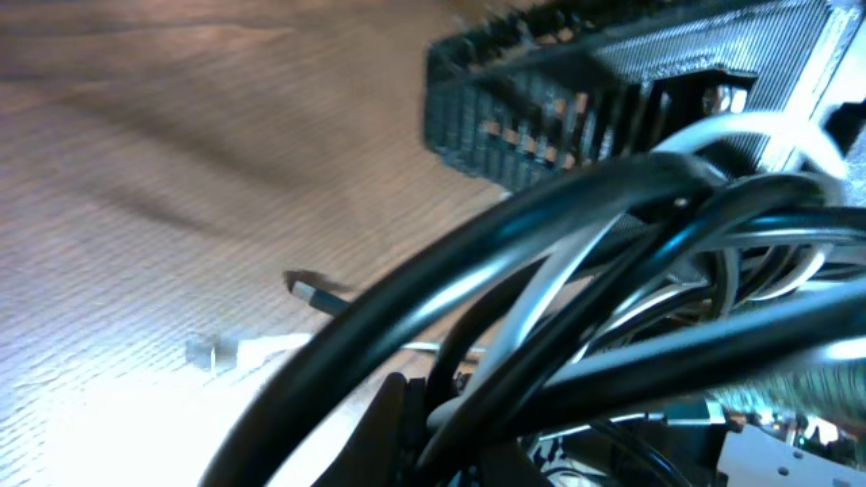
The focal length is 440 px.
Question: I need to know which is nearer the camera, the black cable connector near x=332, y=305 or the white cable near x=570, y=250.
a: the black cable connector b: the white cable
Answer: b

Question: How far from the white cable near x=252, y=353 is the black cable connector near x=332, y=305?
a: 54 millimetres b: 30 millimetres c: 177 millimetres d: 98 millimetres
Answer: a

